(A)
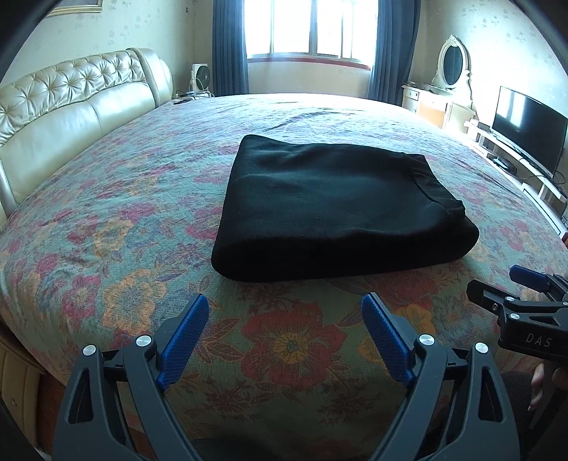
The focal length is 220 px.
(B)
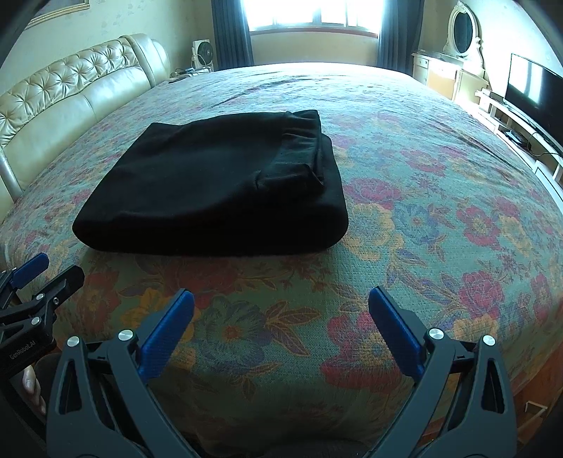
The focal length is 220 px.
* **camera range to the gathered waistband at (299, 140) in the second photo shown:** 22.0 cm
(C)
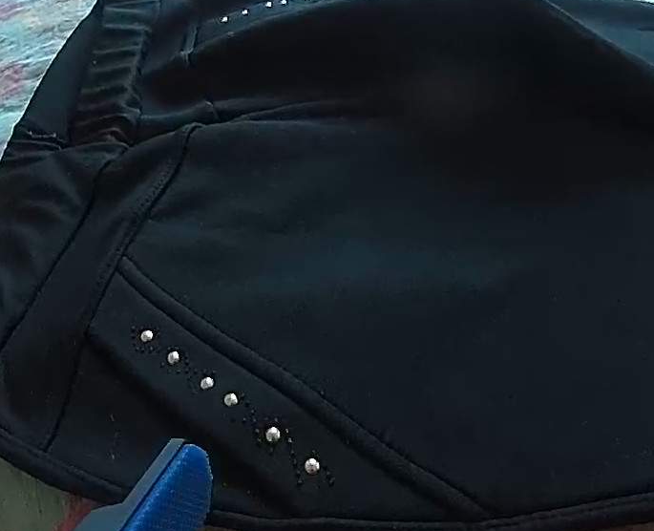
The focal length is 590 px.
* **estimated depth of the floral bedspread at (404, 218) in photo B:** 20.7 cm
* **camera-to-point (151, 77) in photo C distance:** 33.0 cm
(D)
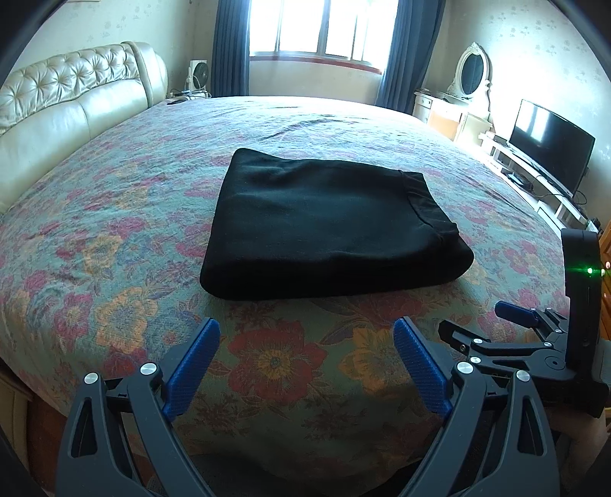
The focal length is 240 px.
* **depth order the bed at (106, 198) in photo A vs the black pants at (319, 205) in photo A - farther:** The bed
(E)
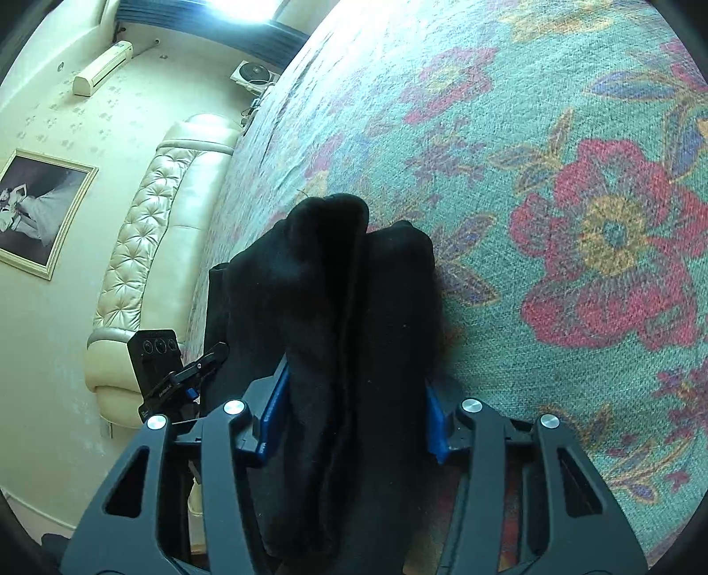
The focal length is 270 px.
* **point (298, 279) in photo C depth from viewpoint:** 22.1 cm
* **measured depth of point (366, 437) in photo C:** 17.8 cm
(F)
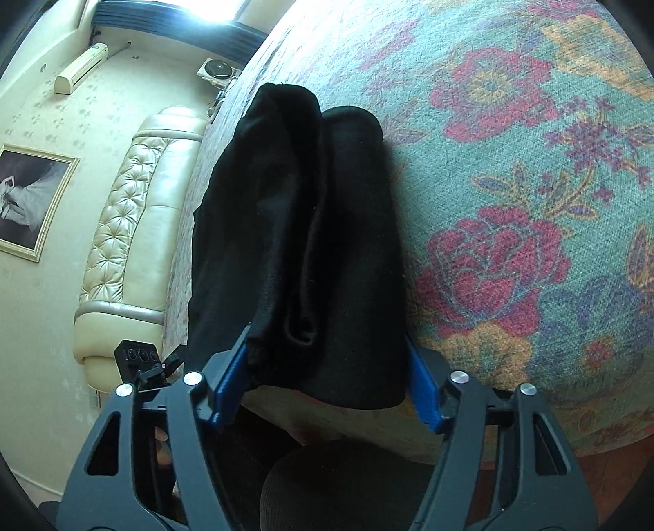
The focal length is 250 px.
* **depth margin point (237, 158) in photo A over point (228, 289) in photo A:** 8.7 cm
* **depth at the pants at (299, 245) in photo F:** 11.3 cm
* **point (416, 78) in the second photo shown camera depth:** 200.8 cm
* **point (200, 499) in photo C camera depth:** 11.2 cm
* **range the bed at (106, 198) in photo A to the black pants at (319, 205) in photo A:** 39.8 cm
